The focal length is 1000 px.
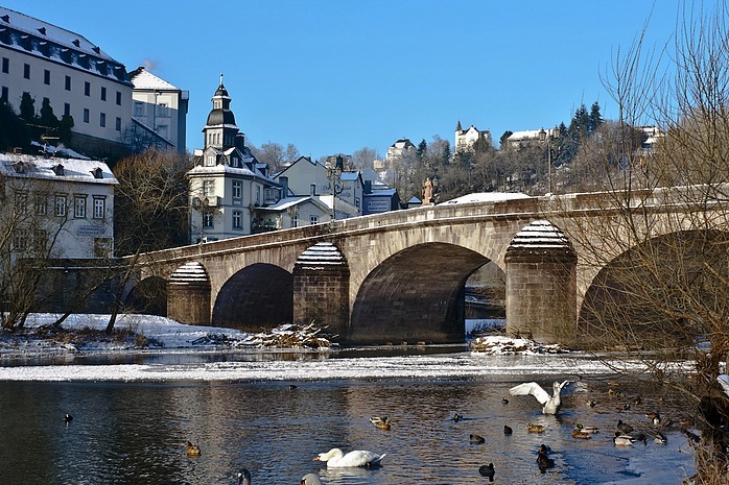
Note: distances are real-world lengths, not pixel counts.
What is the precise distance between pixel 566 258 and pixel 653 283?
20.9 m

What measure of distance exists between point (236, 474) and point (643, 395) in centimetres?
990

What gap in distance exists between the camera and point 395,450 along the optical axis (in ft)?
46.0

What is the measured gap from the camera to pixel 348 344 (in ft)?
127

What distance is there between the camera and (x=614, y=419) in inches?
663

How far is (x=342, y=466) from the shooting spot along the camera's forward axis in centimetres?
1248

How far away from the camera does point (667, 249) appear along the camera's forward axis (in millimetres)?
10277

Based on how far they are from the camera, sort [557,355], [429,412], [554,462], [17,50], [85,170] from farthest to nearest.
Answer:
[17,50] → [85,170] → [557,355] → [429,412] → [554,462]

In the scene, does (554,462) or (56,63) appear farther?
(56,63)

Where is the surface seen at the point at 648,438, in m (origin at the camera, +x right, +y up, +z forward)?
(4.22, -2.92, 14.68)

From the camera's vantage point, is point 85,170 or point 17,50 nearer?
point 85,170

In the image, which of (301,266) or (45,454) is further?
(301,266)

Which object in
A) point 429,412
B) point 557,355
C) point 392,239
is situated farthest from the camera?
point 392,239

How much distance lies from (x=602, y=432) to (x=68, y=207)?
2702 cm

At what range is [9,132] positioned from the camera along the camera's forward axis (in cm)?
6281

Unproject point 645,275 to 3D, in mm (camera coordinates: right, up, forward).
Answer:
(2883, -342, 10157)

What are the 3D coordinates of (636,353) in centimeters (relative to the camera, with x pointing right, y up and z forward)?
(302, -123, 1098)

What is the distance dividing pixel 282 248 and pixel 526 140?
99.4 feet

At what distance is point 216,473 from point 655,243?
19.7 ft

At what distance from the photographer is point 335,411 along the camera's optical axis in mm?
18036

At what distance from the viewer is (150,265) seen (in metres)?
39.9

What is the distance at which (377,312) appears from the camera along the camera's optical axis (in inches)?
1606

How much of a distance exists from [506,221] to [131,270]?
15064 mm
